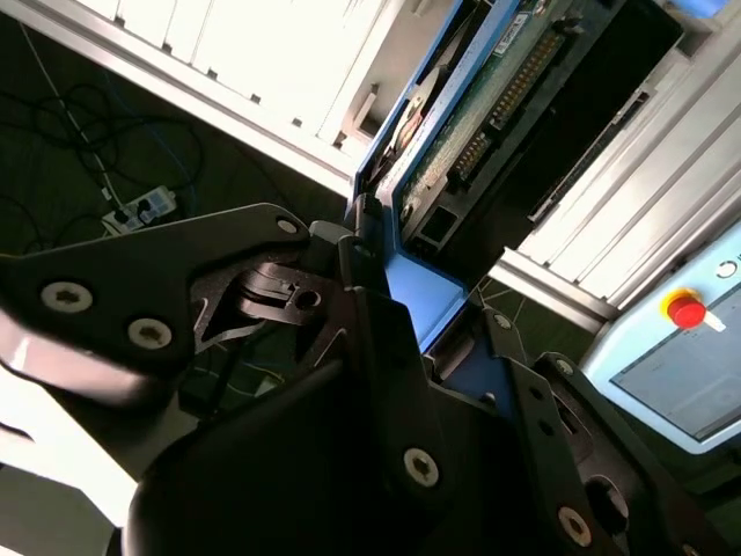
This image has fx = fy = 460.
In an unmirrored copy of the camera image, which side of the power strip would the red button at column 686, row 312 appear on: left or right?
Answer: Right
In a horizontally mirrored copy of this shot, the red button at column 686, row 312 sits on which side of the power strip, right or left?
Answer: Left
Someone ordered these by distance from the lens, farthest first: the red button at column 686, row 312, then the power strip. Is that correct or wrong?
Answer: Wrong
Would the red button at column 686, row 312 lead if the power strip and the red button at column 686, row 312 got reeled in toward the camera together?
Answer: Yes
